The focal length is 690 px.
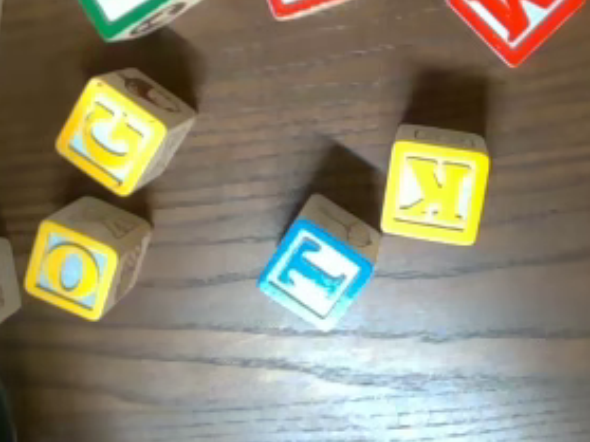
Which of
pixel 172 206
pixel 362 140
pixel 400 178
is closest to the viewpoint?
pixel 400 178

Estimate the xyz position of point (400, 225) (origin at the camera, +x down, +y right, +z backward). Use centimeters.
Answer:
(0.1, 3.4, -21.7)

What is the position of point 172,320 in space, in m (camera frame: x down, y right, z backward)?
(0.039, -0.048, -0.280)

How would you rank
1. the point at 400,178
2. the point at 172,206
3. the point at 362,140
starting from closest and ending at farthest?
the point at 400,178, the point at 362,140, the point at 172,206

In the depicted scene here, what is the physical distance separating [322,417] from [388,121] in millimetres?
122

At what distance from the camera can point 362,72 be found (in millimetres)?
234

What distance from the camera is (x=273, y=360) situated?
0.906 feet

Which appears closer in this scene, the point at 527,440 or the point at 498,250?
the point at 498,250

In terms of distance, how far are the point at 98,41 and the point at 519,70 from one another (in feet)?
0.493

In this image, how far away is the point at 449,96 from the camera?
230 mm

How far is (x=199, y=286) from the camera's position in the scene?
273 mm

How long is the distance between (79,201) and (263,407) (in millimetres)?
108

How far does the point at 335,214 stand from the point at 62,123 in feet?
0.361

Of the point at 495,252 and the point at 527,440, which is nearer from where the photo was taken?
the point at 495,252

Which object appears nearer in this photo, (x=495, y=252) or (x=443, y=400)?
(x=495, y=252)

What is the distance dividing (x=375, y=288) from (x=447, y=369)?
0.042m

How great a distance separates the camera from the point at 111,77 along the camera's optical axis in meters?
0.229

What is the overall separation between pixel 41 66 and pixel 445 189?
156 mm

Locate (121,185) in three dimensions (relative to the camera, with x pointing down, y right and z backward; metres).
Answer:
(-0.012, -0.057, -0.233)

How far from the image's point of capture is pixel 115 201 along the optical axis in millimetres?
268

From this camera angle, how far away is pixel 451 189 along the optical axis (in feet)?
0.688

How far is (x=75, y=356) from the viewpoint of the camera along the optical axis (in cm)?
29.4

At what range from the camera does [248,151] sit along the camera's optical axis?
0.251 m
